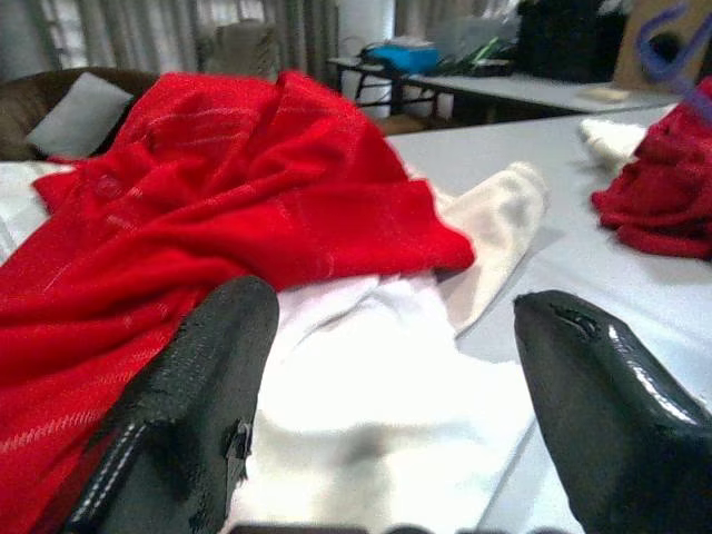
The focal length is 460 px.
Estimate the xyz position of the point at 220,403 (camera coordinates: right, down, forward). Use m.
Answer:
(-0.021, 0.021, 0.068)

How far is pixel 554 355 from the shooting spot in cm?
8.3

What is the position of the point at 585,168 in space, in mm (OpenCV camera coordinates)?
(283, -123, 565)

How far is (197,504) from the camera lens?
0.07m

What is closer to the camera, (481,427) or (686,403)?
(686,403)

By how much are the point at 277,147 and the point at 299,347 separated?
104 mm

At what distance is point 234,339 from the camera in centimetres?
7.5

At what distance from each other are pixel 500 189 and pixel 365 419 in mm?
266

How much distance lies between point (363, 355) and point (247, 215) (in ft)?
0.27

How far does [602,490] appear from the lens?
0.07m

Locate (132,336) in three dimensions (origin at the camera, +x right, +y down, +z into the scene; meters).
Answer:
(-0.080, 0.025, 0.159)

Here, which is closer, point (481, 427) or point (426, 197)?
point (481, 427)

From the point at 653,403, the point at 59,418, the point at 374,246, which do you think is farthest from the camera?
the point at 374,246

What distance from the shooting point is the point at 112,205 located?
192mm

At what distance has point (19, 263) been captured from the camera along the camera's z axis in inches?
7.39

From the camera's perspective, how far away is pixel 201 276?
0.17m

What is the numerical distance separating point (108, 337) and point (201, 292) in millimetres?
37

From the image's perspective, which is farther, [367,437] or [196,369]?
[367,437]

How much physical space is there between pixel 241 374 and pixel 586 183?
0.54 metres

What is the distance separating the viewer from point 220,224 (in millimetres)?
188

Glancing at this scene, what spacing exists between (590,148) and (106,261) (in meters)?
0.64

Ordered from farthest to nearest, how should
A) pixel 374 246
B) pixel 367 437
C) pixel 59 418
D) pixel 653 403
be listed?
pixel 374 246, pixel 367 437, pixel 59 418, pixel 653 403

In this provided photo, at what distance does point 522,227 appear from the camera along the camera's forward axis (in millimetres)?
376
